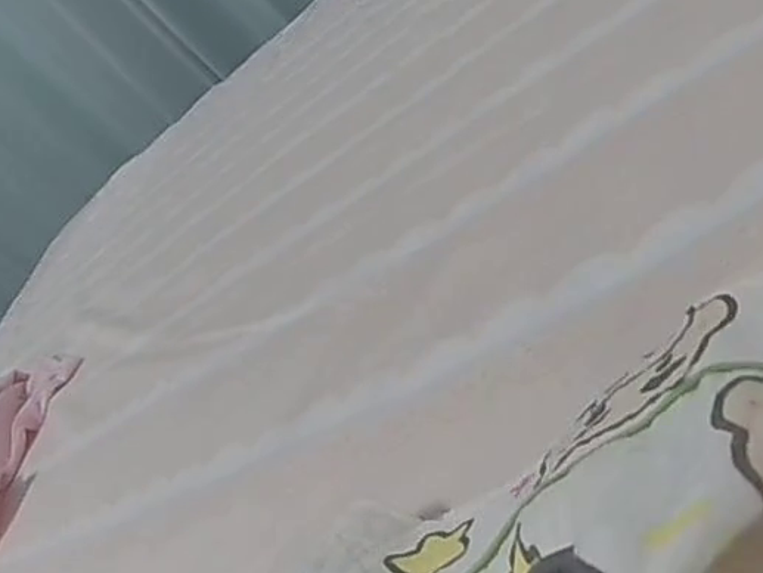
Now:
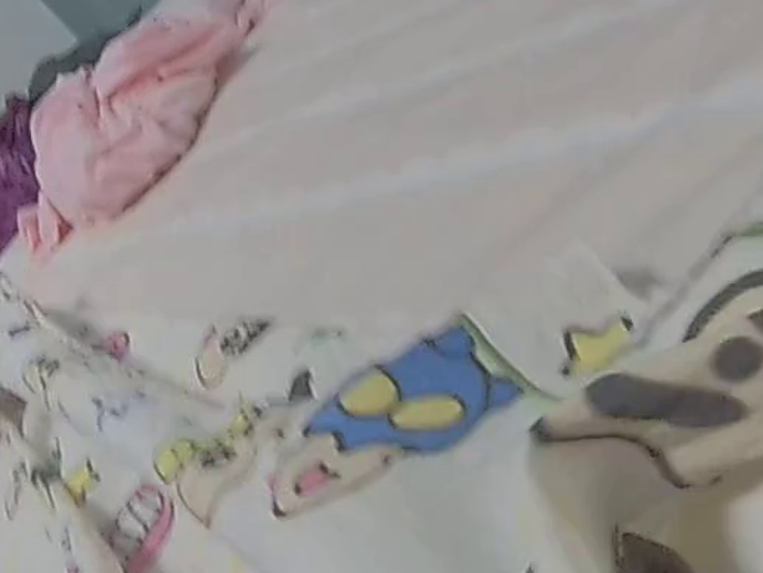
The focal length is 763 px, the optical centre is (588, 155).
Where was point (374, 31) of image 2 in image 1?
[108, 514]
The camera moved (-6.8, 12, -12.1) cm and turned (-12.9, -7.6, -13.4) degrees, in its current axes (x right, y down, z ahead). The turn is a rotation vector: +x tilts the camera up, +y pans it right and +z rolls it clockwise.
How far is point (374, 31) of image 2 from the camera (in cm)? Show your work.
Same point in image 1: (108, 514)
Lens distortion: too large to triangulate
Depth by eye: about 47.1 cm
